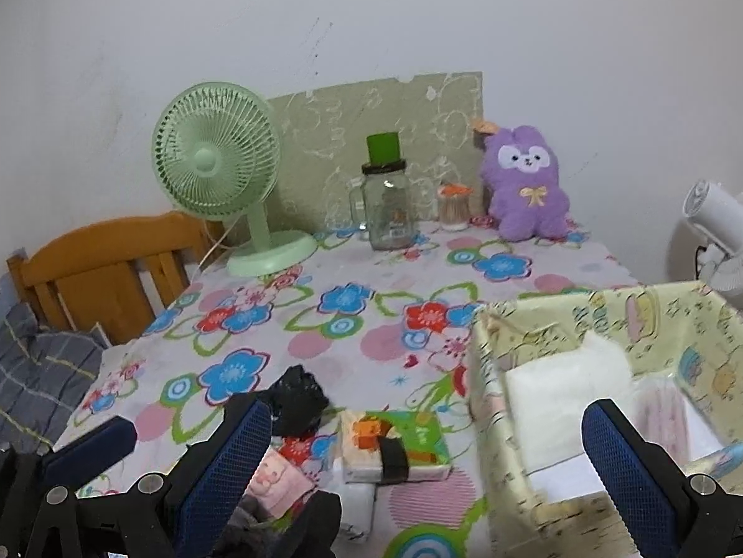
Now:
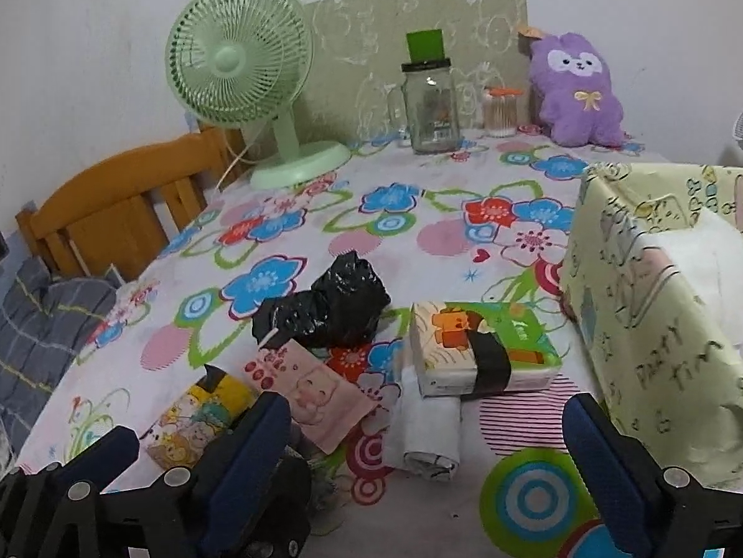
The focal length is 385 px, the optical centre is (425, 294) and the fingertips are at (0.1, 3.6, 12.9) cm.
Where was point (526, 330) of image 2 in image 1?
[426, 435]
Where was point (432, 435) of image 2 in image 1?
[350, 510]
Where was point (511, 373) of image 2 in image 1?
[409, 469]
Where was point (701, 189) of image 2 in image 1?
[588, 314]
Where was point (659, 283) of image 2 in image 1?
[492, 424]
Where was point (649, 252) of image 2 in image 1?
[490, 398]
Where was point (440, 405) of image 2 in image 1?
[357, 489]
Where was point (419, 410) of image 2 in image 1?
[342, 492]
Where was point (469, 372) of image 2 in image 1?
[376, 468]
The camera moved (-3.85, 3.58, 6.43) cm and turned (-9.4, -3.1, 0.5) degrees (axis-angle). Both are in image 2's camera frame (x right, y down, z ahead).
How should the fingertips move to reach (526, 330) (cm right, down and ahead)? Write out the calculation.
In image 1: (426, 435)
Lens distortion: small
Corrected for the turn = (426, 435) rotated by (9.4, 3.1, -0.5) degrees = (447, 367)
Disparity in x = 447 - 526 = -79 px
Pixels from centre = 447 - 425 = 22 px
Depth = (focal length × move right - pixels from centre × move ahead) / disparity = (385 × (-3.85) - 22 × 6.43) / (-79) = (-1482.25 - 141.46) / (-79) = -1623.71 / (-79) = 20.6 cm
Right of the camera = (x - centre x) × depth / focal length = (526 - 425) × 20.6 / 385 = 5.4 cm
Down from the camera = (y - centre y) × depth / focal length = (330 - 294) × 20.6 / 385 = 1.9 cm
Offset = (right, down, depth) - fingertips = (5.4, 1.9, 20.6) - (0.1, 3.6, 12.9) = (5.3, -1.7, 7.7) cm
Between the fingers? no
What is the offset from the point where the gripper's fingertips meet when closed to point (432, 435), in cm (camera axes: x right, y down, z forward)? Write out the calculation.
In image 1: (350, 510)
Lens distortion: too large to triangulate
Estimated depth ≈ 16.7 cm
Right of the camera ≈ 0.3 cm
Down from the camera ≈ 6.4 cm
Offset = (right, down, depth) - fingertips = (0.3, 6.4, 16.7) - (0.1, 3.6, 12.9) = (0.2, 2.8, 3.8) cm
Between the fingers? no
